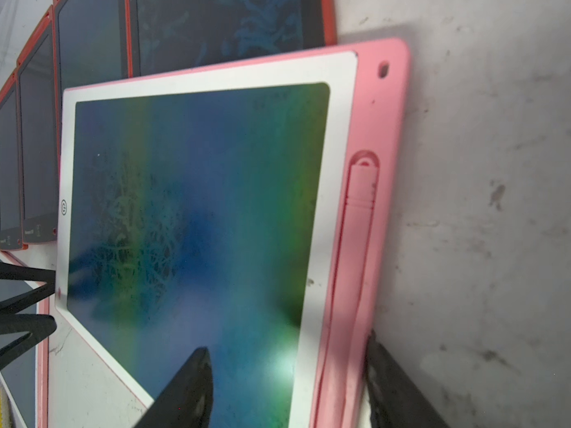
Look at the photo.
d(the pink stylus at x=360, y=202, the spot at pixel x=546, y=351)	6.0 cm
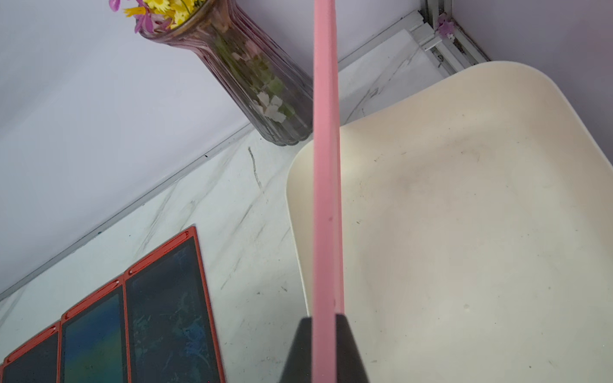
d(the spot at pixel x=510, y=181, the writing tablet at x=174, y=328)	44.0 cm
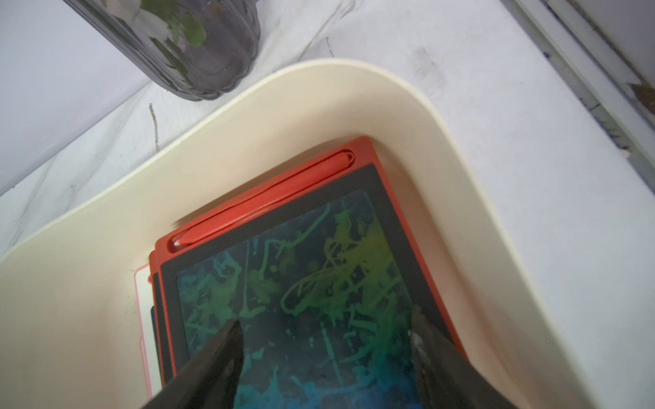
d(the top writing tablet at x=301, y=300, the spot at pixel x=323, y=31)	18.2 cm
